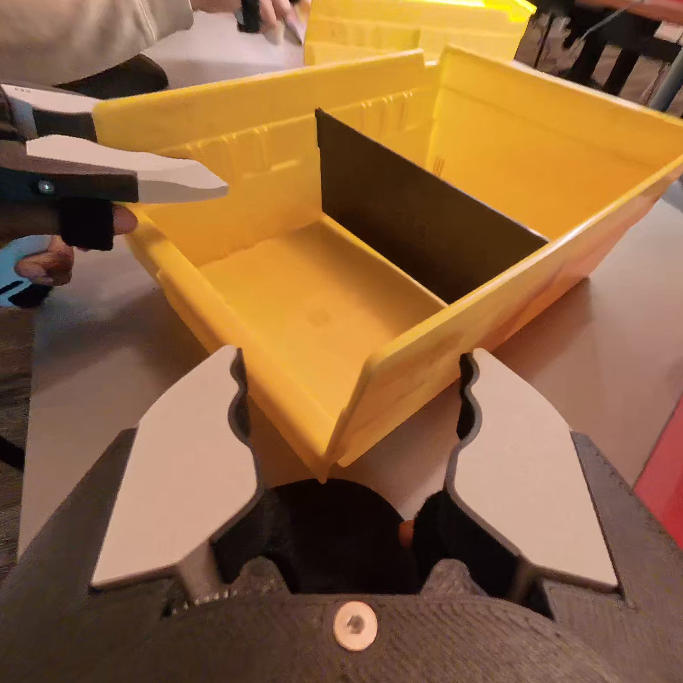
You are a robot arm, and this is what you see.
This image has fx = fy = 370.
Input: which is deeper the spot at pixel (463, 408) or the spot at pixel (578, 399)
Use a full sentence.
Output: Out of the spot at pixel (463, 408) and the spot at pixel (578, 399), the one further from the camera is the spot at pixel (578, 399).
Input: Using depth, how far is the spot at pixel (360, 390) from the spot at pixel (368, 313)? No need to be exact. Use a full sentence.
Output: Measured point to point, the spot at pixel (360, 390) and the spot at pixel (368, 313) are 6 inches apart.
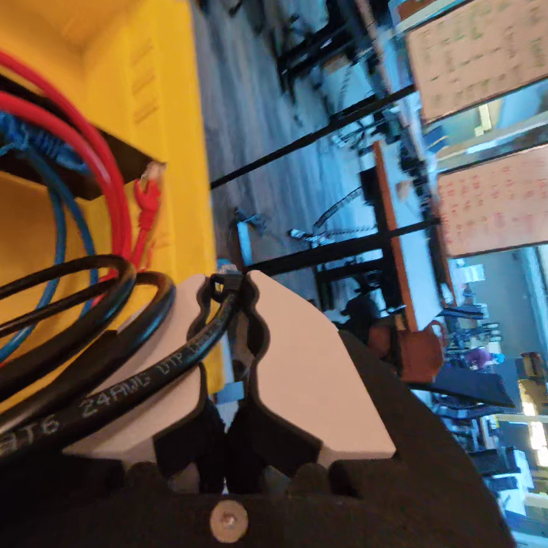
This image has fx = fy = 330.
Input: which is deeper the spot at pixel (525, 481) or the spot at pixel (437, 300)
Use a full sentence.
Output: Out of the spot at pixel (525, 481) and the spot at pixel (437, 300), the one further from the camera is the spot at pixel (525, 481).
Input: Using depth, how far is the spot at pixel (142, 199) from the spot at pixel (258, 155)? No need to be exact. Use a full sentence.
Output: Measured point to point, the spot at pixel (142, 199) and the spot at pixel (258, 155) are 83 inches apart.
